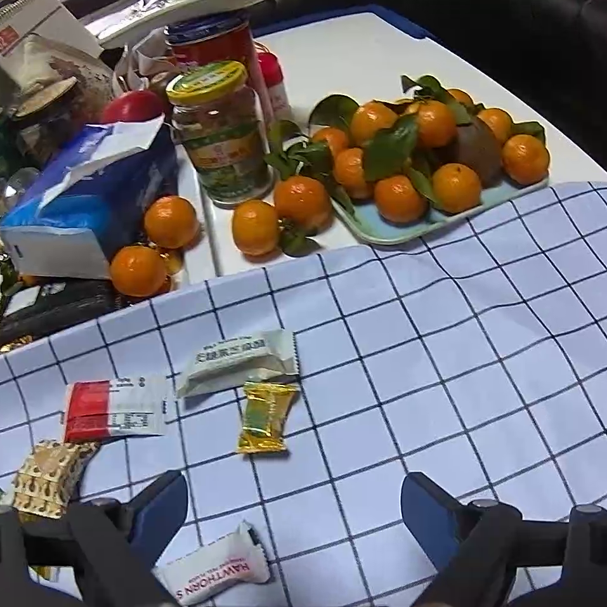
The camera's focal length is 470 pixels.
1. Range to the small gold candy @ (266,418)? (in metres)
0.268
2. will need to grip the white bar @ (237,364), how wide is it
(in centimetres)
2.9
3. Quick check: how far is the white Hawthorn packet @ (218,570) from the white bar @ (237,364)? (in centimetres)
12.3
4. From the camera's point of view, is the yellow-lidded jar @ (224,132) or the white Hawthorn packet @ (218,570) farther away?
yellow-lidded jar
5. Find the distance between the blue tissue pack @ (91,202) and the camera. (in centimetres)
31.5
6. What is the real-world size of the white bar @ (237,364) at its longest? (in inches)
2.9
